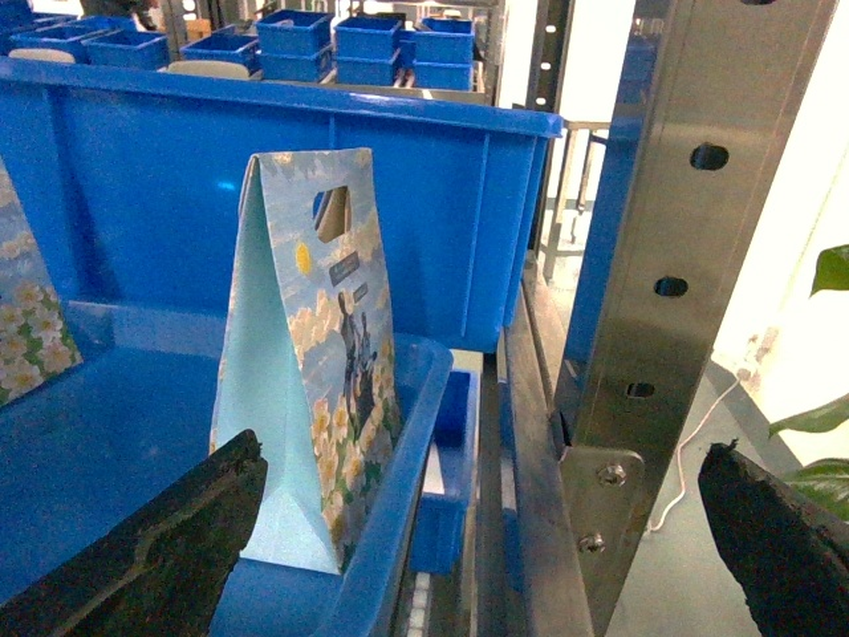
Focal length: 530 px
How far is the bag from the end of the gripper fingers?
Answer:
10.0 cm.
left shift needed to align gripper with the steel upright post? (yes/no)
Answer:
No.
